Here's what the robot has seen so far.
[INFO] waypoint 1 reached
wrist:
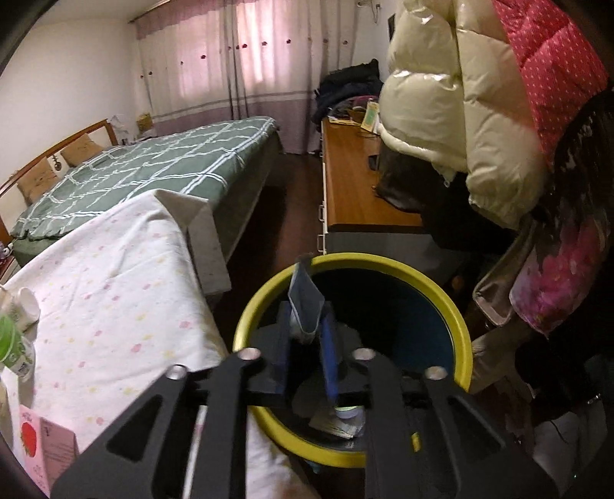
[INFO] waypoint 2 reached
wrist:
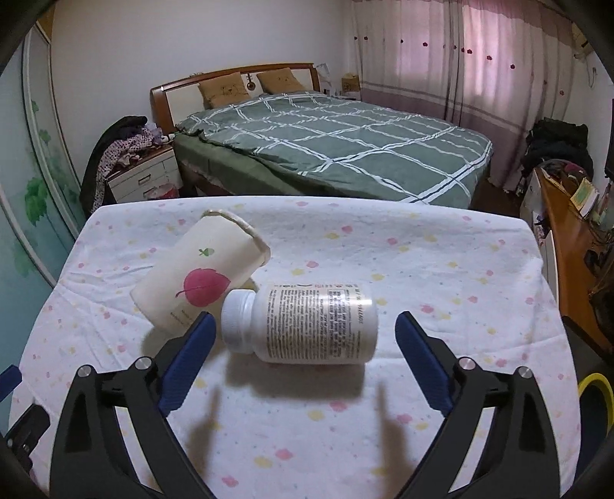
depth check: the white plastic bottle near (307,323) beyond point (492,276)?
No.
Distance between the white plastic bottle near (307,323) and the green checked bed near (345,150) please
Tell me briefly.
Looks like 36.4 in.
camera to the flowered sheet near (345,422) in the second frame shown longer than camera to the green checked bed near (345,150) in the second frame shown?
No.
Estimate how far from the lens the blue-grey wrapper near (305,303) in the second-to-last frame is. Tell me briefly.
4.3 in from the camera.
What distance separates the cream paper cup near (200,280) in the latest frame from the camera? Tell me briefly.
Roughly 5.0 in from the viewpoint.
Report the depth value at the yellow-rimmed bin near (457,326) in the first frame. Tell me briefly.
I'd say 7.9 in.
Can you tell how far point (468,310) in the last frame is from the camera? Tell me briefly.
6.0 in, roughly.
